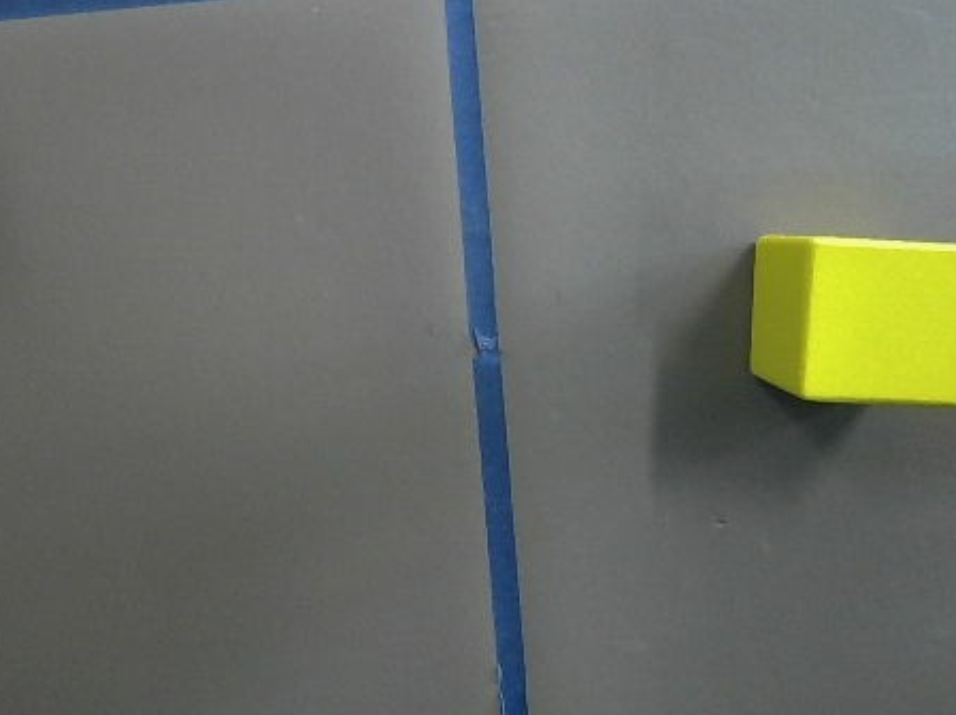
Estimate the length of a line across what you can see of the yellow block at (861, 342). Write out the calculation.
Real size ≈ 4.9 cm
Edge pixels: (859, 402), (866, 238)
Size in the image = √((866 − 859)² + (402 − 238)²) = 164 px
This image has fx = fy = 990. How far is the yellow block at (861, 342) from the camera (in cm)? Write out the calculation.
Depth = focal length × real size / size in the image = 990 × 4.9 / 164 = 29.6 cm
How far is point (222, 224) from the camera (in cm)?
35.2
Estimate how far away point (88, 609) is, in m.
0.36
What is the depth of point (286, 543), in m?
0.36
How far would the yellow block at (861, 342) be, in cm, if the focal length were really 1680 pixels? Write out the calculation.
Depth = focal length × real size / size in the image = 1680 × 4.9 / 164 = 50.2 cm
